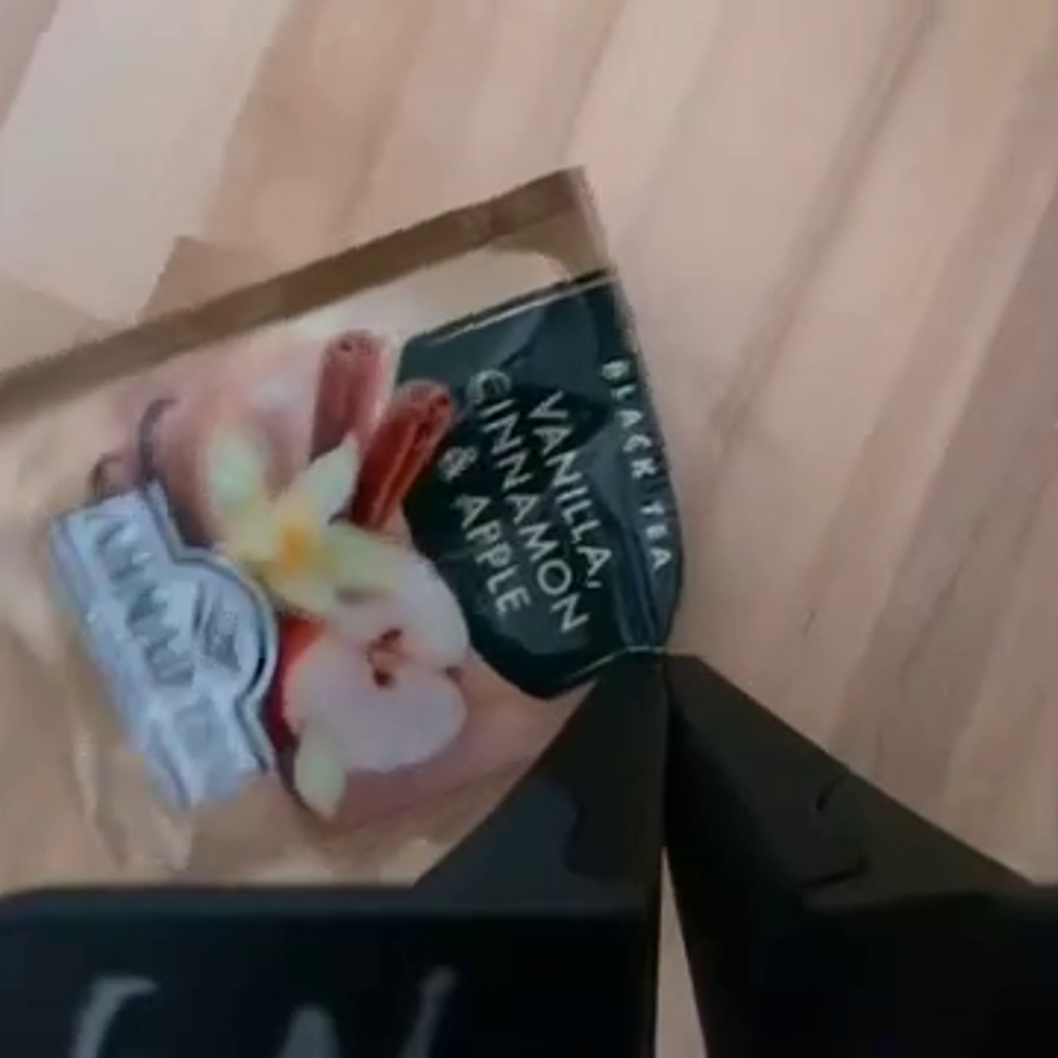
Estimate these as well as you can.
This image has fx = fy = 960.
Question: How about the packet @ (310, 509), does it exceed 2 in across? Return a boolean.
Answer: true

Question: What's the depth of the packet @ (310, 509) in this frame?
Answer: 97 mm.

